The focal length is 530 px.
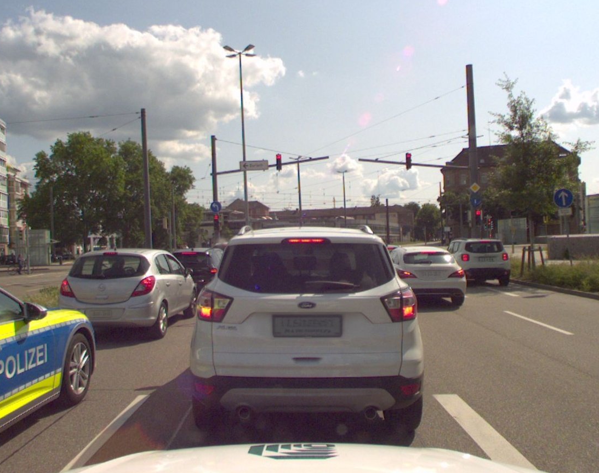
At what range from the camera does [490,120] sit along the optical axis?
2022 centimetres

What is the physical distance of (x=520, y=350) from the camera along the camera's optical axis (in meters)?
7.55

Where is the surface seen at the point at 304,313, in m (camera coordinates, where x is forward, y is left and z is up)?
(3.72, -0.03, -0.54)

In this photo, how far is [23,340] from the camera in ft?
13.4

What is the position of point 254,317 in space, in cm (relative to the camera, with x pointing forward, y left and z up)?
(375, 33, -57)

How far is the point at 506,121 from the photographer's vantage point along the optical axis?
20.3 metres

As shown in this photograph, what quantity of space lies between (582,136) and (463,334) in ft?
45.2

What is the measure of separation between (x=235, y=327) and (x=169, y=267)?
6.16 metres

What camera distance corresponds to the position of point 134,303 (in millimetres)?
8237

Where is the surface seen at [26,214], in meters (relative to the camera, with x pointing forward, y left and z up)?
(75.51, 39.48, 3.14)

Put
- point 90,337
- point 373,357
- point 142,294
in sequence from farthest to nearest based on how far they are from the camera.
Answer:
point 142,294 > point 90,337 > point 373,357

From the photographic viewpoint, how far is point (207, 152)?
91.5 feet

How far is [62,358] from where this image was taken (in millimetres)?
4752

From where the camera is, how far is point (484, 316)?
1090 centimetres

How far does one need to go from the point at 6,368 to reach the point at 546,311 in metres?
10.7

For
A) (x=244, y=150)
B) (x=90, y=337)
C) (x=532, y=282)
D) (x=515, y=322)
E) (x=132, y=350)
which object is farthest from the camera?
(x=244, y=150)

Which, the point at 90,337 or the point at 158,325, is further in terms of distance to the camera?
the point at 158,325

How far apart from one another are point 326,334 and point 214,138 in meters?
25.4

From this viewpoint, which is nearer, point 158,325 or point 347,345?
point 347,345

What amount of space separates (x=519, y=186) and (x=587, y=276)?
5987 mm

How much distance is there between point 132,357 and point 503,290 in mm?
12296

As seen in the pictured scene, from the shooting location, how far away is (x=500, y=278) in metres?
18.8
